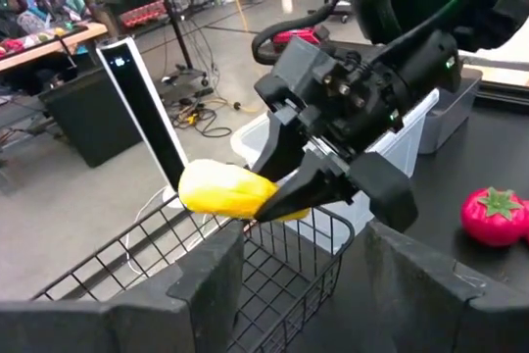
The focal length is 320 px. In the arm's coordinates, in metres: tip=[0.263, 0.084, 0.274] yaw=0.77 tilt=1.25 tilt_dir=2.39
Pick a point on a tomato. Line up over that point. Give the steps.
Tomato: pixel (492, 211)
Where the gripper would land: below the image
Offset right in the image: about 0.213 m
Offset up in the image: about 0.194 m
Image right, in the arm's axes = (cos(yaw), sin(yaw)) = (cos(0.77), sin(0.77)) = (0.718, 0.696)
Image up, in the arm's axes = (-sin(yaw), cos(yaw)) = (-0.696, 0.718)
Move = offset right * image right + offset up * image up = 0.213 * (0.718, 0.696) + 0.194 * (-0.696, 0.718) = (0.018, 0.288) m
Target = tip + move = (0.263, 0.084) + (0.018, 0.288) = (0.281, 0.372) m
Length of the move = sqrt(0.018^2 + 0.288^2) = 0.289 m
Lined up to begin with (within 0.02 m)? 0.289 >= 0.02, so no
